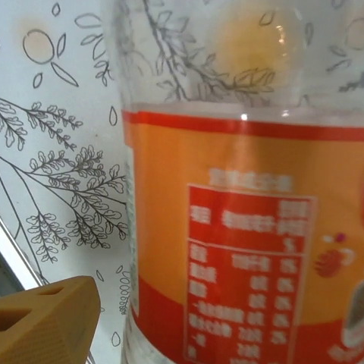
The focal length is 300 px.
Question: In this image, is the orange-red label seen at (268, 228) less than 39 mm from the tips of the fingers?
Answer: No.

